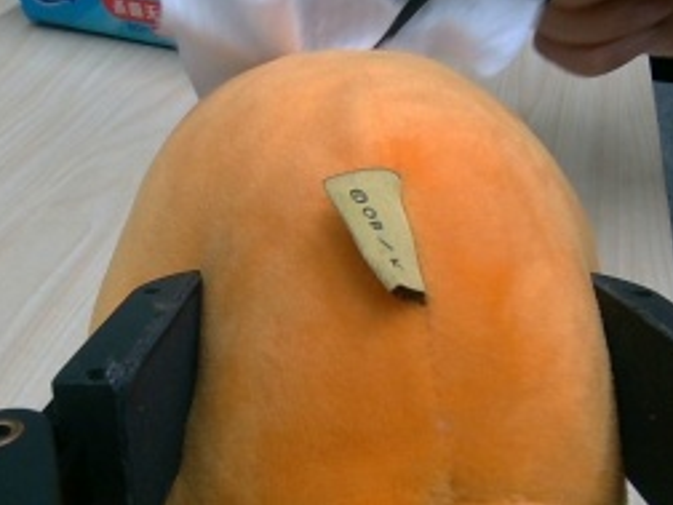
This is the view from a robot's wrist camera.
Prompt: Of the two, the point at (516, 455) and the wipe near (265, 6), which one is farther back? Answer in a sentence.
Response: Of the point at (516, 455) and the wipe near (265, 6), the one with the larger depth is the wipe near (265, 6).

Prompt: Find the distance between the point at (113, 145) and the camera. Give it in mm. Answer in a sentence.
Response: By my estimate, the point at (113, 145) is 273 mm from the camera.

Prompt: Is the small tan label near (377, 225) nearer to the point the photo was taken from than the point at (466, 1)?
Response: Yes.

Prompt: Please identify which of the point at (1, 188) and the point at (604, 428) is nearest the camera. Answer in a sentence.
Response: Comparing the point at (1, 188) and the point at (604, 428), the smaller distance from the camera belongs to the point at (604, 428).

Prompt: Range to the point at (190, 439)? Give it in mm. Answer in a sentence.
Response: The image puts the point at (190, 439) at a depth of 76 mm.

